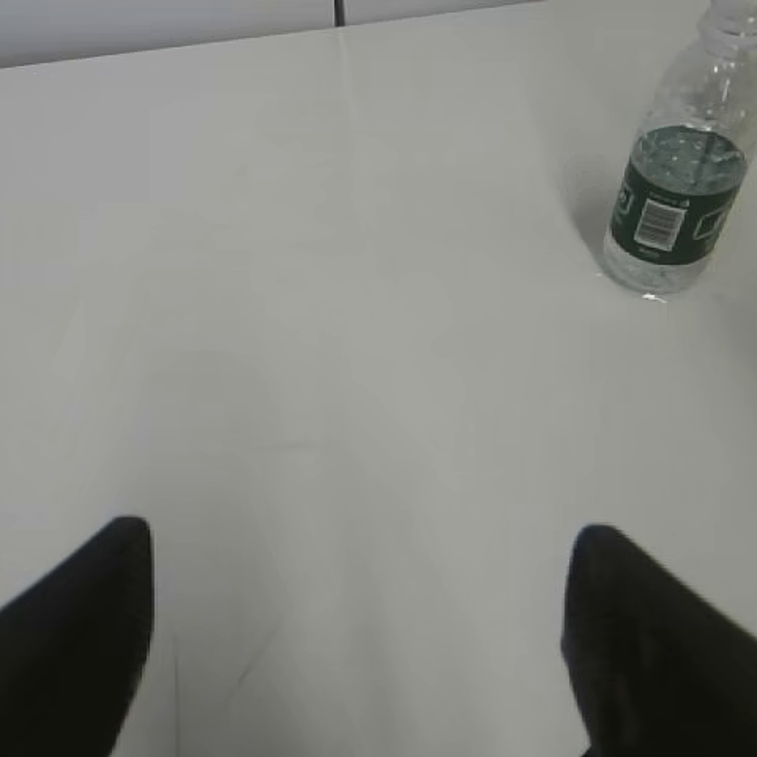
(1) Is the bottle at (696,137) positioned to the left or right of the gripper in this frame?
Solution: right
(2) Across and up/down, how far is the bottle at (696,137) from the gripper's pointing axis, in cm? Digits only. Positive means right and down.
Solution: (17.2, -3.2)
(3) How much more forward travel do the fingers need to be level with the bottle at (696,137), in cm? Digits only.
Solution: 31.4
